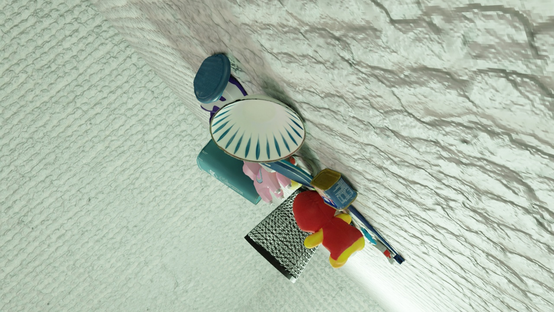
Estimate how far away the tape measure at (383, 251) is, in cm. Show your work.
Edges: (373, 239), (395, 260)
Actual size across the line of sight ≈ 7.7 cm
Size in pixels = √((395 - 373)² + (260 - 239)²) = 30 px
Focal length ≈ 400 px
Distance from the camera = focal length · actual size / size in pixels = 400 · 7.7 / 30 = 102.7 cm
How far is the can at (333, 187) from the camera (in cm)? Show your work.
Edges: (320, 171), (348, 206)
Actual size across the line of sight ≈ 9.3 cm
Size in pixels = √((348 - 320)² + (206 - 171)²) = 45 px
Distance from the camera = focal length · actual size / size in pixels = 400 · 9.3 / 45 = 82.7 cm
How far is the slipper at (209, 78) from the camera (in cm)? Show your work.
Edges: (224, 54), (200, 102)
Actual size across the line of sight ≈ 11.2 cm
Size in pixels = √((224 - 200)² + (102 - 54)²) = 54 px
Distance from the camera = focal length · actual size / size in pixels = 400 · 11.2 / 54 = 83.0 cm
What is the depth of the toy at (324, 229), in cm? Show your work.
Edges: (294, 198), (362, 248)
Actual size across the line of sight ≈ 22.0 cm
Size in pixels = √((362 - 294)² + (248 - 198)²) = 84 px
Distance from the camera = focal length · actual size / size in pixels = 400 · 22.0 / 84 = 104.8 cm
